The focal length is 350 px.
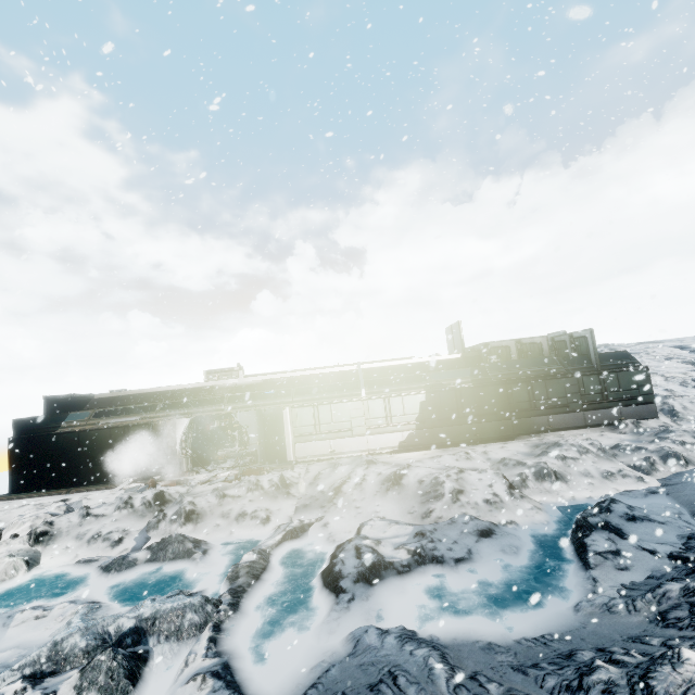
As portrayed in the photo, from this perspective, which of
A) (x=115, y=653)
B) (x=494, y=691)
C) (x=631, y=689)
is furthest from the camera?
(x=115, y=653)

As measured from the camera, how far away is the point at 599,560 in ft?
25.5

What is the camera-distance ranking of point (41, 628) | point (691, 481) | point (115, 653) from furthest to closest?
point (691, 481) → point (41, 628) → point (115, 653)

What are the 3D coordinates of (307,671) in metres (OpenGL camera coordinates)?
(-0.67, -5.46, -5.86)

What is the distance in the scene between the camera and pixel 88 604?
8391 millimetres

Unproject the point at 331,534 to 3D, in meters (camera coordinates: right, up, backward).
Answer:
(-0.49, -5.87, -10.89)

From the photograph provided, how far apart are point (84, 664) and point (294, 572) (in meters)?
4.57

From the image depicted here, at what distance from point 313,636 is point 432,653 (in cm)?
257

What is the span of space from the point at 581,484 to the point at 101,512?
17492 mm

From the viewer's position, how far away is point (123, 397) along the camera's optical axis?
20.3 metres

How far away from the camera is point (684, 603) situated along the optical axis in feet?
18.3

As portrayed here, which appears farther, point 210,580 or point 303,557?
point 303,557

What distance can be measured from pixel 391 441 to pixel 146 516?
10.7m

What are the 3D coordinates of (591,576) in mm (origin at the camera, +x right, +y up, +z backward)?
(5210, -4885, -7426)

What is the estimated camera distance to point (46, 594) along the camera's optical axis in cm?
980

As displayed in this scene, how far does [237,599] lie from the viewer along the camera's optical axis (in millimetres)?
7910

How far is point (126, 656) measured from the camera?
6.10 m

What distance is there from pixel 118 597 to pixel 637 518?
1409 cm

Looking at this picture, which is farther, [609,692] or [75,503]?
[75,503]

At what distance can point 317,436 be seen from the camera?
56.9ft

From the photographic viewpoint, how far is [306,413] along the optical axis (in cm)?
1744

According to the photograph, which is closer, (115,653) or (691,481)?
(115,653)

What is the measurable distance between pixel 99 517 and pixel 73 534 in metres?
0.84
